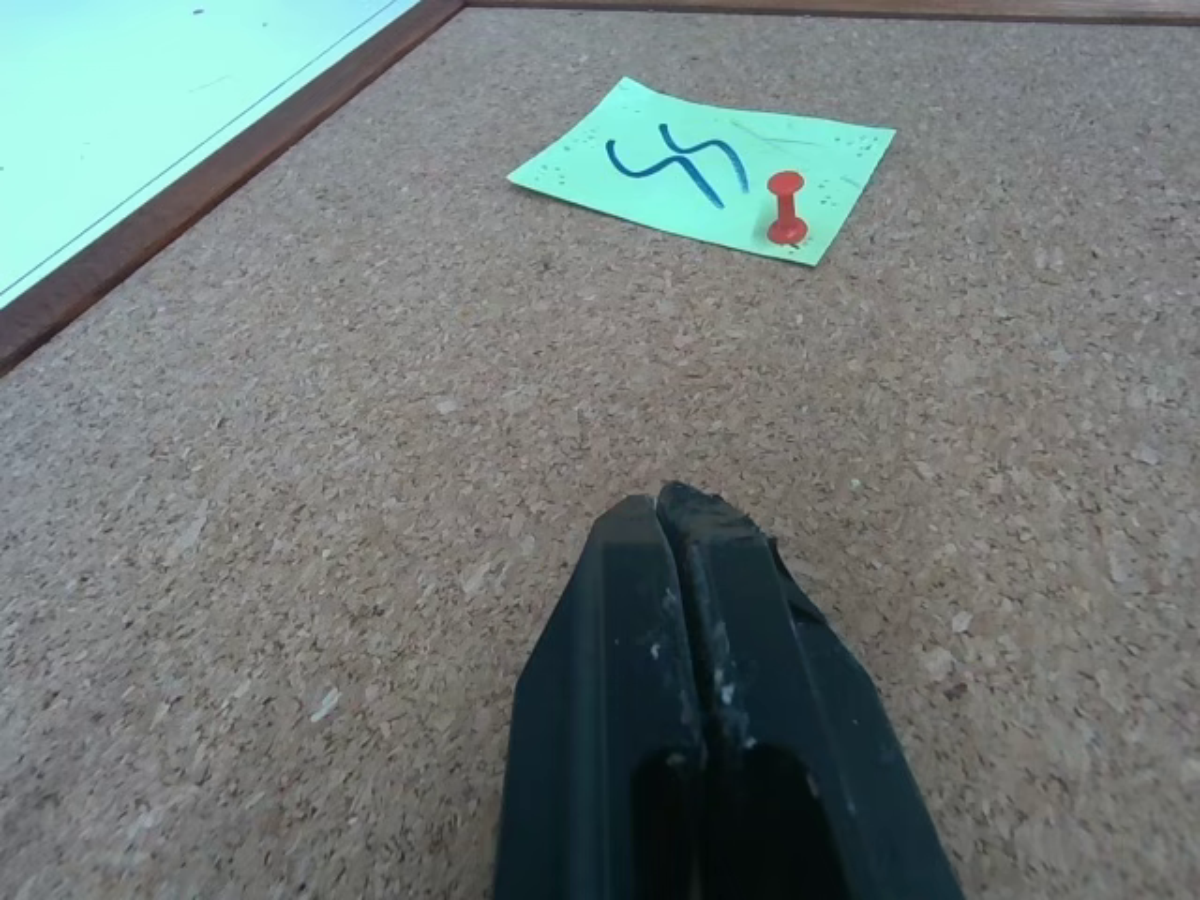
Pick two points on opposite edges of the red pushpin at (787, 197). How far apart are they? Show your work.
Real size ≈ 1.4 cm
Endpoints: (787, 171), (787, 244)
Apparent size = 244 − 171 = 73 px
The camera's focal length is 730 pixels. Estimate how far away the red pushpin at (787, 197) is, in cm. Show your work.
Distance from the camera = focal length × real size ÷ apparent size = 730 × 1.4 ÷ 73 = 14.0 cm
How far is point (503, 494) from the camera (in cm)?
11.4
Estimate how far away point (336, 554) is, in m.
0.111
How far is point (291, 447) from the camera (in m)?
0.126
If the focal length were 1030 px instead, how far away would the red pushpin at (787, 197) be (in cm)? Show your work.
Distance from the camera = focal length × real size ÷ apparent size = 1030 × 1.4 ÷ 73 = 19.8 cm
